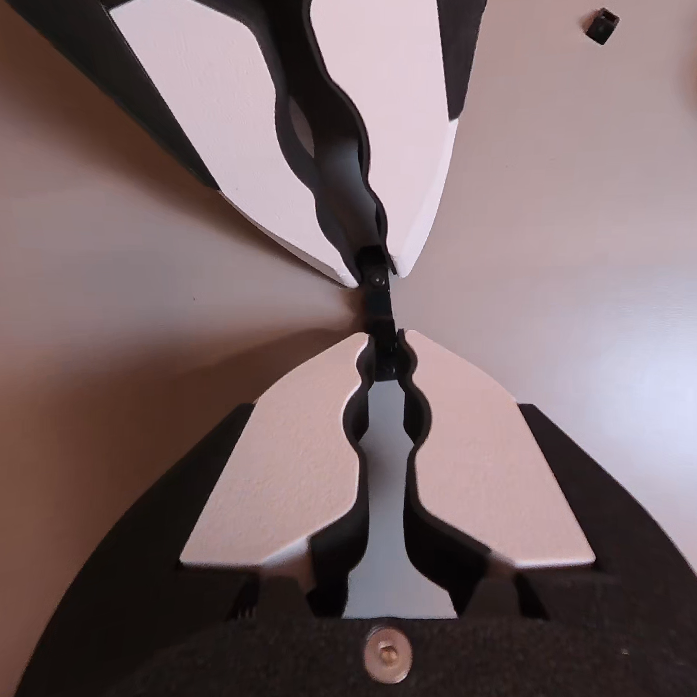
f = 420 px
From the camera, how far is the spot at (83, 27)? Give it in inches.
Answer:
Depth: 3.7 in.
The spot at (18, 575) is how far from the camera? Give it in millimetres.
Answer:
It's 179 mm away.
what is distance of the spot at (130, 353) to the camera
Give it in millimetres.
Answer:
It's 170 mm away.
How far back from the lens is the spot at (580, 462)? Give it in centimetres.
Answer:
7.5 cm.
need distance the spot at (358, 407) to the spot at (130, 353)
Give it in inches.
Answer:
It's about 4.4 in.
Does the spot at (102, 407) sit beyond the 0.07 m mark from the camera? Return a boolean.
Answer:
True
